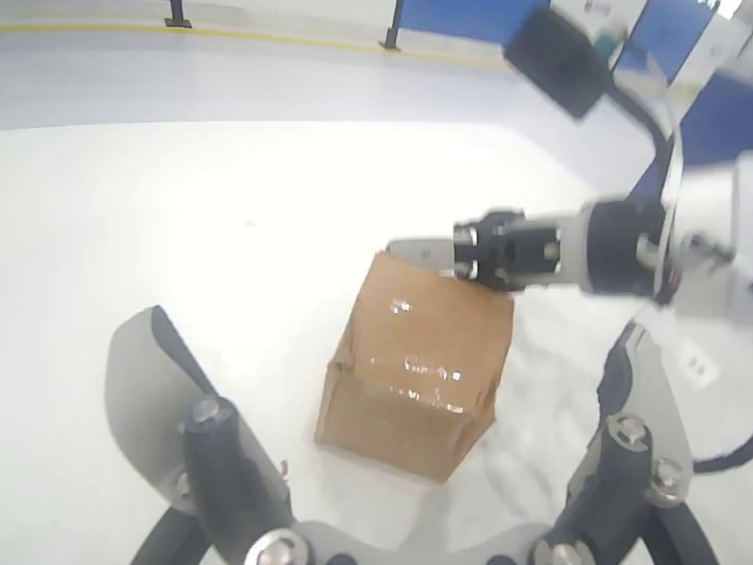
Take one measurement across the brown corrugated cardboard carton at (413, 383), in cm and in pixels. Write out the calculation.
Actual size ≈ 10.6 cm
Edges: (388, 463), (447, 278)
Size in the image = √((447 - 388)² + (463 - 278)²) = 194 px
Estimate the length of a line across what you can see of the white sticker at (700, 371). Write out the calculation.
Actual size ≈ 3.8 cm
Edges: (681, 351), (711, 382)
Size in the image = √((711 - 681)² + (382 - 351)²) = 43 px
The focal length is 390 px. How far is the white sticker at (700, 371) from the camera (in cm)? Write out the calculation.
Depth = focal length × actual size / size in the image = 390 × 3.8 / 43 = 34.5 cm
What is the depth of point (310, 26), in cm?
255.1
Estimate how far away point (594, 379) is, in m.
0.311
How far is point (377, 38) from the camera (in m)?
2.800
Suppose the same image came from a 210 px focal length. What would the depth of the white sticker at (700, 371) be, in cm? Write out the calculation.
Depth = focal length × actual size / size in the image = 210 × 3.8 / 43 = 18.6 cm
